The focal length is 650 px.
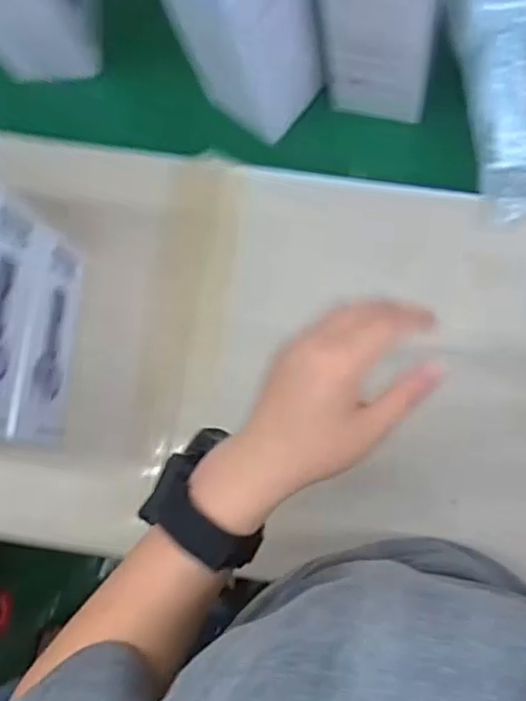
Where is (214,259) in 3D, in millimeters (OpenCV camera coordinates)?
(-37, -72, 579)

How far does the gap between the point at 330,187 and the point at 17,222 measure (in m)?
0.24

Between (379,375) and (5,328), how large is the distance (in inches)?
11.31

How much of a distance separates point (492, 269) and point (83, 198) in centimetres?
34.1

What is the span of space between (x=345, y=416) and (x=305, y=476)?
3.6cm

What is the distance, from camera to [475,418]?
524mm

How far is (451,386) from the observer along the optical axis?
536 millimetres

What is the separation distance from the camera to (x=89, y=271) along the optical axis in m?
0.58

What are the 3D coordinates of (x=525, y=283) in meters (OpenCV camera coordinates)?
(0.217, -0.053, 0.523)

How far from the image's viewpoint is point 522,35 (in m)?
0.51

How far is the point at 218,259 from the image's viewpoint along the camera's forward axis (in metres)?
0.58

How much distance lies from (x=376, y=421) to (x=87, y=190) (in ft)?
1.19

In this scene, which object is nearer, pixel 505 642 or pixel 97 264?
pixel 505 642

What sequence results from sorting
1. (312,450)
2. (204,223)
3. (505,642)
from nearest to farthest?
(505,642), (312,450), (204,223)

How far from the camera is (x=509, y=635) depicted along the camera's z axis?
0.709ft

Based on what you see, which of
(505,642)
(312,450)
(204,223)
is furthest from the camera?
(204,223)

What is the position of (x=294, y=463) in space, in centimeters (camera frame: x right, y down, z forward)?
(1.7, 5.8, 31.8)

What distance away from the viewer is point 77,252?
574mm

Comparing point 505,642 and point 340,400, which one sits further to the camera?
point 340,400

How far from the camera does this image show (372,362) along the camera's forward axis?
1.056ft

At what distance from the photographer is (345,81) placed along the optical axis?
541 millimetres

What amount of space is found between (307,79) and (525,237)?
0.21m
